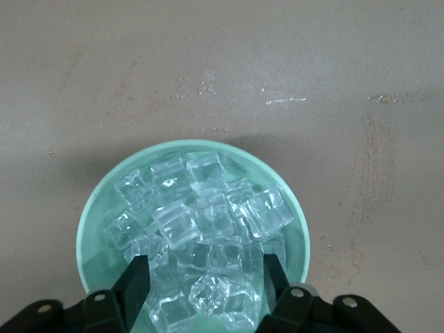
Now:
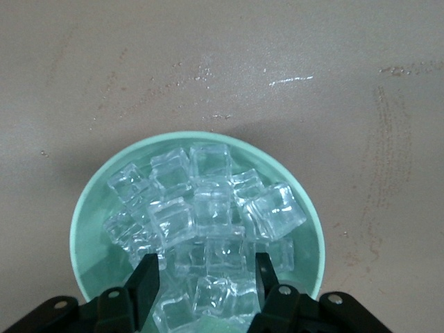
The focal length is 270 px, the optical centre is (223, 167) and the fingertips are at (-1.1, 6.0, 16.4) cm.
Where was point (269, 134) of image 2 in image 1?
[263, 149]
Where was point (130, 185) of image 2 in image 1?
[135, 189]
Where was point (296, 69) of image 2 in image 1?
[291, 91]
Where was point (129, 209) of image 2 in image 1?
[133, 211]
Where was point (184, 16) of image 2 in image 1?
[191, 36]
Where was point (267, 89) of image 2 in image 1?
[264, 107]
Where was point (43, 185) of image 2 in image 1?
[49, 182]
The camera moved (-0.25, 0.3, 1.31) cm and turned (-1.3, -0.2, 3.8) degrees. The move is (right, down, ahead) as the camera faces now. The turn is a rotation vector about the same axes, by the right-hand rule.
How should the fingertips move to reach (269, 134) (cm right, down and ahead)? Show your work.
In image 1: (263, 149)
Lens distortion: small
Without the rotation = (263, 149) rotated by (1.3, 0.2, -3.8) degrees = (263, 140)
Disparity in x = 263 - 269 = -6 px, too small to triangulate
Depth by eye ≈ 18.5 cm
Right of the camera = (x - centre x) · depth / focal length = (269 - 223) · 18.5 / 270 = 3.2 cm
Down from the camera = (y - centre y) · depth / focal length = (134 - 167) · 18.5 / 270 = -2.3 cm
From the fingertips = (right, down, depth) - fingertips = (3.2, -2.3, 18.5) - (-1.1, 6.0, 16.4) = (4.3, -8.3, 2.1) cm
Would the fingertips close on that exact spot? no
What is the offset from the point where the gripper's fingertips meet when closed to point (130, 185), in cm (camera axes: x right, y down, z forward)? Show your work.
In image 1: (135, 189)
Lens distortion: small
Without the rotation = (135, 189) rotated by (1.3, 0.2, -3.8) degrees = (138, 189)
Disparity in x = 138 - 130 = 8 px, too small to triangulate
Depth by eye ≈ 15.0 cm
Right of the camera = (x - centre x) · depth / focal length = (130 - 223) · 15.0 / 270 = -5.2 cm
Down from the camera = (y - centre y) · depth / focal length = (185 - 167) · 15.0 / 270 = 1.0 cm
From the fingertips = (right, down, depth) - fingertips = (-5.2, 1.0, 15.0) - (-1.1, 6.0, 16.4) = (-4.1, -5.0, -1.4) cm
Would the fingertips close on that exact spot? no
